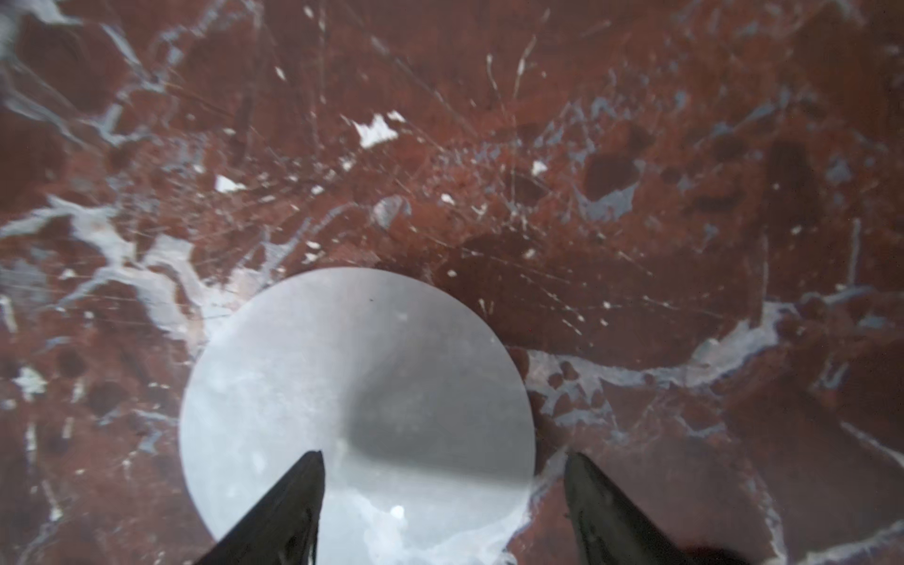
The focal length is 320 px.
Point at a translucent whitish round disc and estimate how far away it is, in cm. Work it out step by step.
Pixel: (343, 382)
Opposite edges: (180, 416), (532, 416)
Size in the image = 532 − 180 = 352 px
Physical size ≈ 12.1 cm
Distance = focal length × physical size / size in the image = 320 × 12.1 / 352 = 11.0 cm
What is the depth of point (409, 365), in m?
0.107
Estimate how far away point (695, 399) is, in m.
0.107
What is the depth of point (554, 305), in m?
0.104
